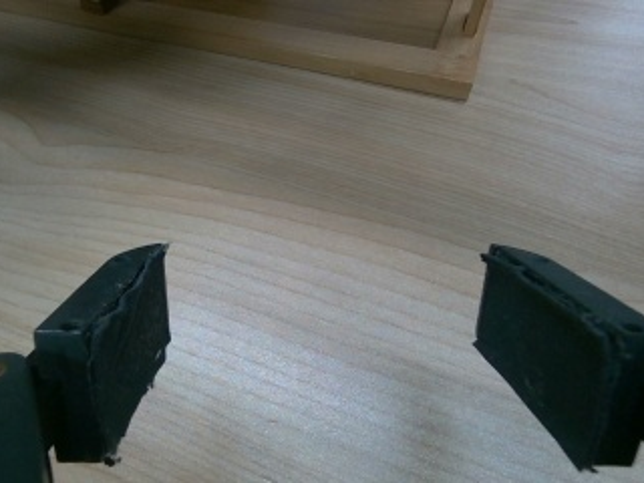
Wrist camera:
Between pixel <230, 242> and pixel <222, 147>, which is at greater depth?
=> pixel <222, 147>
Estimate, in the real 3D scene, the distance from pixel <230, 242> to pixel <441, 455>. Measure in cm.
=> 9.5
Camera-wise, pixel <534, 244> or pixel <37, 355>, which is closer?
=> pixel <37, 355>
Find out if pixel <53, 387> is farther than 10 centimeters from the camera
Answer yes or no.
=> No
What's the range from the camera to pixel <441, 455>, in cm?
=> 12.2
